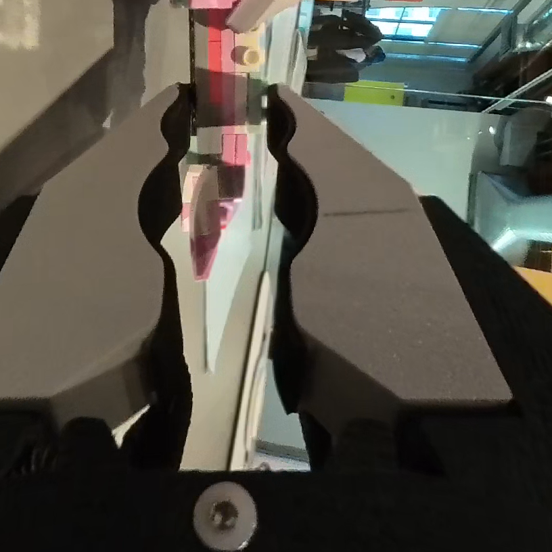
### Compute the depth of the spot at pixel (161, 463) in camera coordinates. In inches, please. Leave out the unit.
10.0

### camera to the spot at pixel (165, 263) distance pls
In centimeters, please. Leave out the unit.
8.3

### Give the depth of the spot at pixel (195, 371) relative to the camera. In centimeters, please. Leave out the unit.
29.8

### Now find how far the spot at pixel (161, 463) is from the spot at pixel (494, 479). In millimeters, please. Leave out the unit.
208

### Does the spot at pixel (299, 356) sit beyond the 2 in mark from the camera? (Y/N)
Y

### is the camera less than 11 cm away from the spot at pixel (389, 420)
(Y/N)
Y

